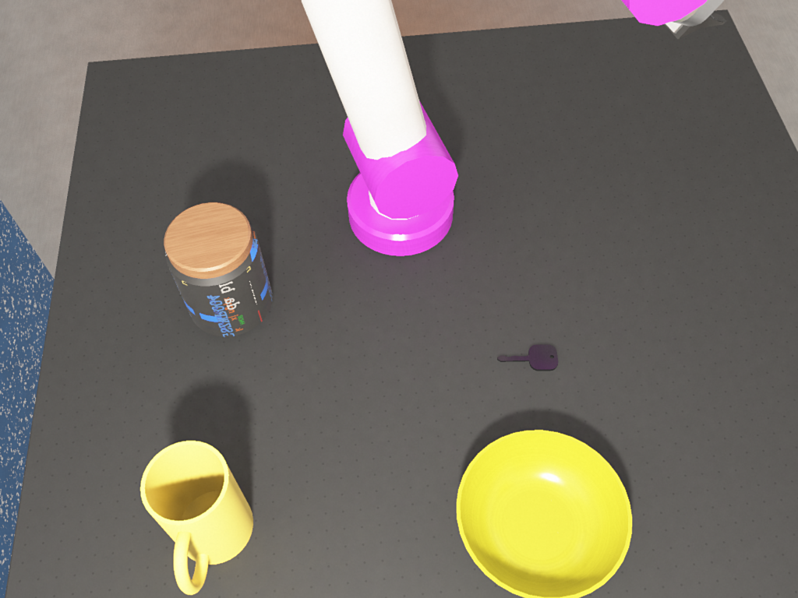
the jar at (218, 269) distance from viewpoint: 71.4 centimeters
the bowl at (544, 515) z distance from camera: 70.2 centimeters
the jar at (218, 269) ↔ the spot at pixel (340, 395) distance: 16.7 centimeters
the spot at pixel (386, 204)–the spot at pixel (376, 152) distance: 5.5 centimeters
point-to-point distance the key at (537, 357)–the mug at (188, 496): 34.8 centimeters
